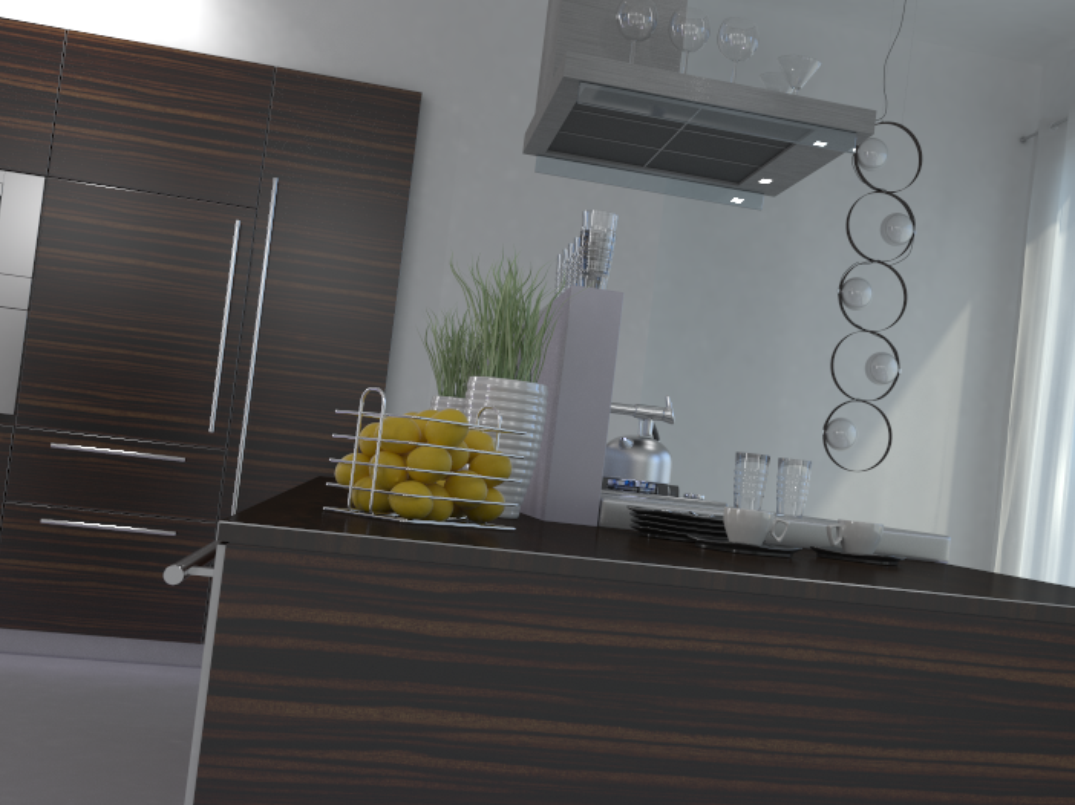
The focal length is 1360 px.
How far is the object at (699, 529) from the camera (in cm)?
235.7
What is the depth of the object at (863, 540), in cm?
229.0
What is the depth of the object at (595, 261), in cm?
265.1
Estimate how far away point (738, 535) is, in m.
2.070
